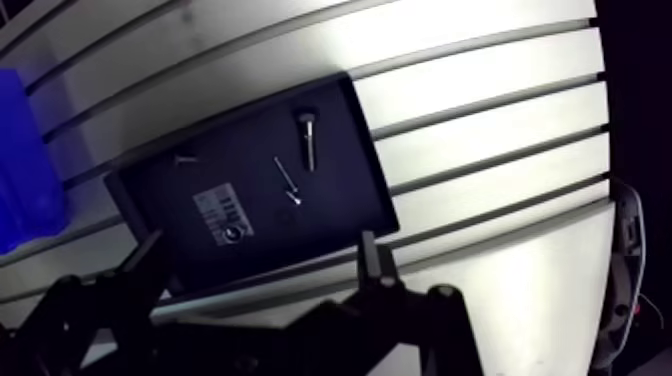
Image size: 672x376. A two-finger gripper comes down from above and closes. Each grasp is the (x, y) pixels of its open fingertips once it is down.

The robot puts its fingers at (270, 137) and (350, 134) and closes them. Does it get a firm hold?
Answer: Yes

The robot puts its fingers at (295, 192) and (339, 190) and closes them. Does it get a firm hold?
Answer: No

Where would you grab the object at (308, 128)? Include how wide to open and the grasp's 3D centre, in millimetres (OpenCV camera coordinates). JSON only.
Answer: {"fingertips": [[288, 141], [331, 141]], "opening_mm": 32, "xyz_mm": [-17, -42, 283]}

